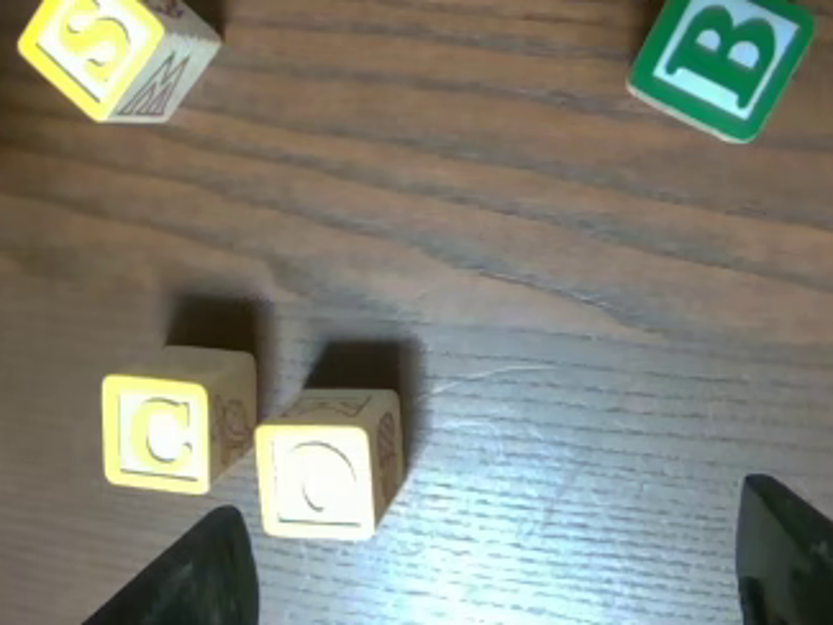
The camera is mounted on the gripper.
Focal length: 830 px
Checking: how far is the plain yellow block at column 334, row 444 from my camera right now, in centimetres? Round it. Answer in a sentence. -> The distance between the lens and the plain yellow block at column 334, row 444 is 20 centimetres.
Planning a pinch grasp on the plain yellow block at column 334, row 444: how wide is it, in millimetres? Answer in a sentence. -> Side to side, the width of the plain yellow block at column 334, row 444 is about 38 millimetres.
